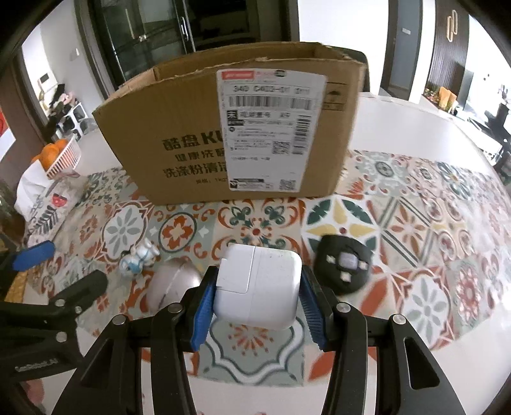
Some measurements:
the white power adapter at (259, 287) - width - 0.043 m
farthest of the white power adapter at (259, 287) and the open cardboard box at (230, 134) - The open cardboard box
